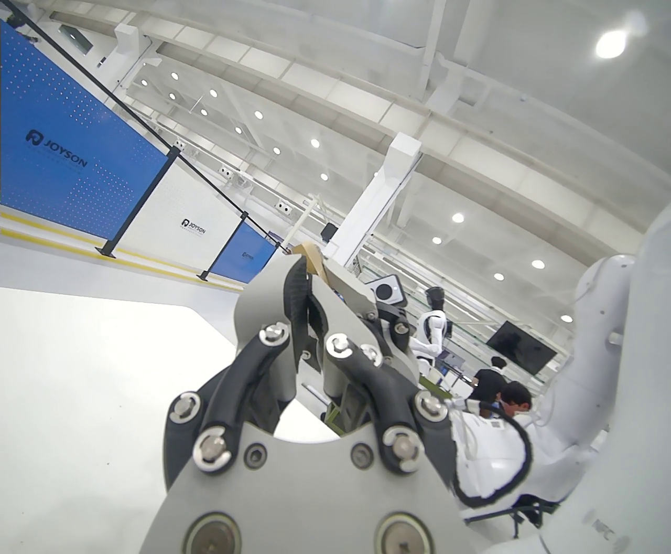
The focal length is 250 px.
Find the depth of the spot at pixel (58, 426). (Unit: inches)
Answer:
9.3
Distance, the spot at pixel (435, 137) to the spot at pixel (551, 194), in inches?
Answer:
92.8
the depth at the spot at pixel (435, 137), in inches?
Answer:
186.3
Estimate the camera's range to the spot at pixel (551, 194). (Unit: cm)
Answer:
433.4
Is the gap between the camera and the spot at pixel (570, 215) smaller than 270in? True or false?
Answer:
True
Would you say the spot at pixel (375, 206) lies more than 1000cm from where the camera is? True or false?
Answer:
False
